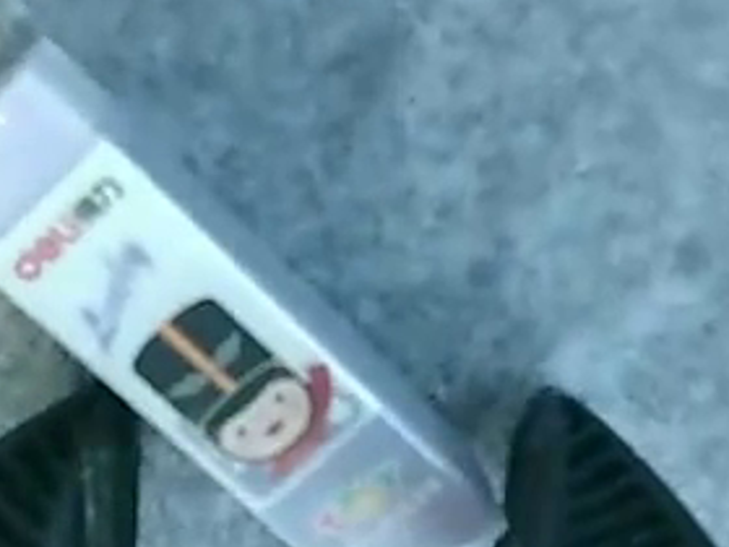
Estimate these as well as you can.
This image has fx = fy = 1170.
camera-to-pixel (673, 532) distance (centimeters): 11
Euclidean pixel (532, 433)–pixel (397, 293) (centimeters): 2
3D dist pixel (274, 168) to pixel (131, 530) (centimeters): 4
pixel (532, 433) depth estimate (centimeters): 12
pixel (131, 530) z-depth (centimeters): 12
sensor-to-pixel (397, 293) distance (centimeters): 12
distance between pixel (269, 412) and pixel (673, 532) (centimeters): 4
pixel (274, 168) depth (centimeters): 12
